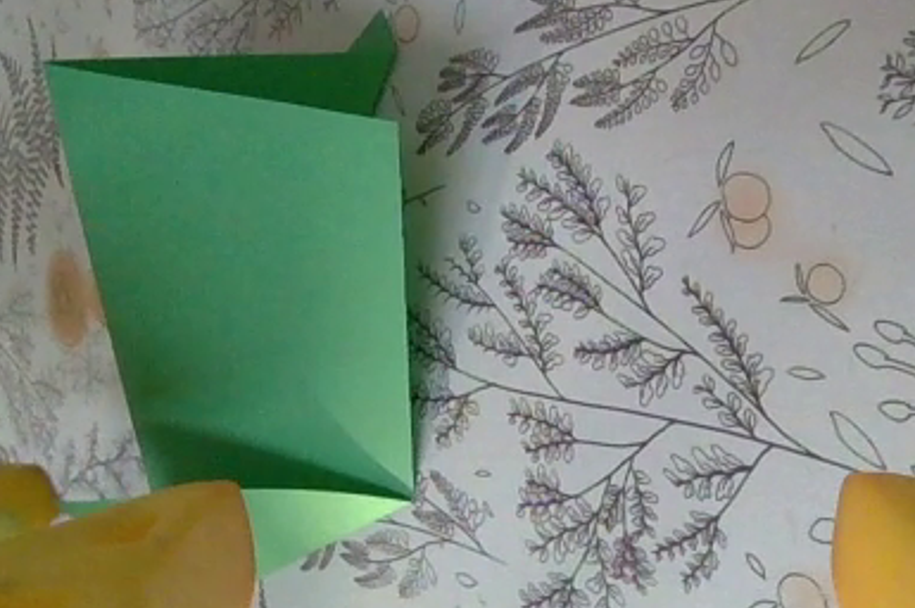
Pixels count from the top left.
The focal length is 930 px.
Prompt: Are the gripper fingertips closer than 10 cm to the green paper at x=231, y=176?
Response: No.

